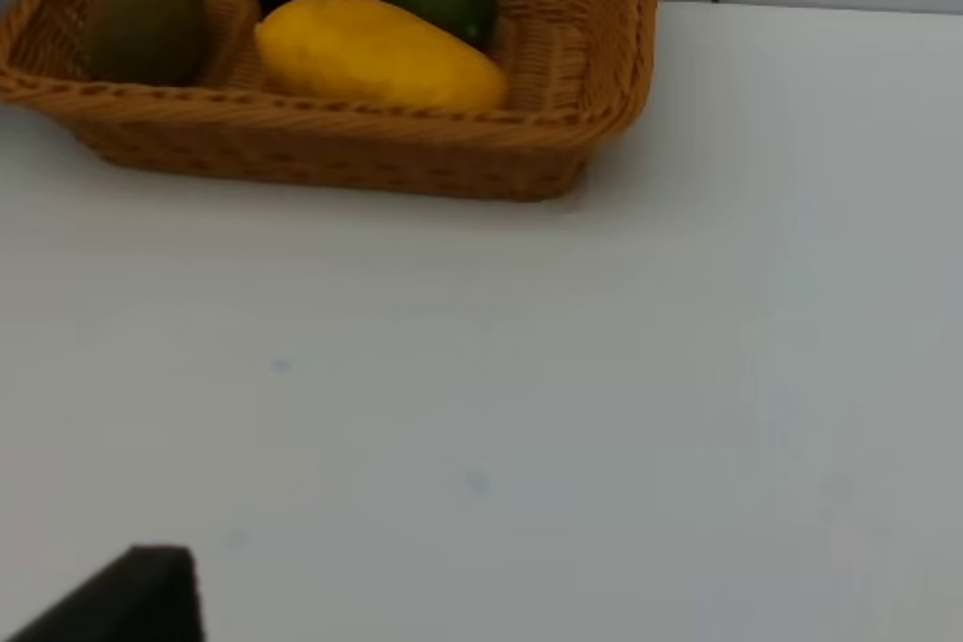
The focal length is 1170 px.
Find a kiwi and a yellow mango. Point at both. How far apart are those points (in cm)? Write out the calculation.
Kiwi: at (147, 26), depth ≈ 55.4 cm
Yellow mango: at (358, 49), depth ≈ 53.7 cm
Difference in the image plane ≈ 10.2 cm
Depth difference = 55.4 - 53.7 = 1.7 cm
Straight-line distance = √(difference in the image plane² + depth difference²) = √(10.2² + 1.7²) = 10.3 cm
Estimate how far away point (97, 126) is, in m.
0.54
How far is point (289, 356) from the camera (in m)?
0.49
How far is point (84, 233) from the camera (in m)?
0.54
